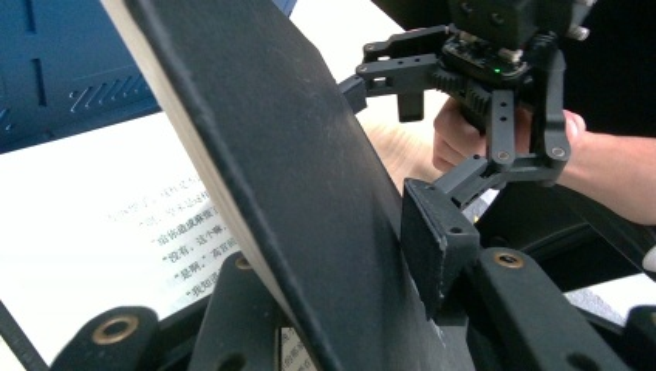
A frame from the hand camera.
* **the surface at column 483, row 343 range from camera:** 0.062 meters
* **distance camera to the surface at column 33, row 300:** 0.120 meters
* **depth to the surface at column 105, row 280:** 0.134 meters
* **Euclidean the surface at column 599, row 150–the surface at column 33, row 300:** 0.358 meters
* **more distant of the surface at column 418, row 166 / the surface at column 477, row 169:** The surface at column 418, row 166
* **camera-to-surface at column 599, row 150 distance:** 0.264 meters
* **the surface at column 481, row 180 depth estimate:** 0.155 meters
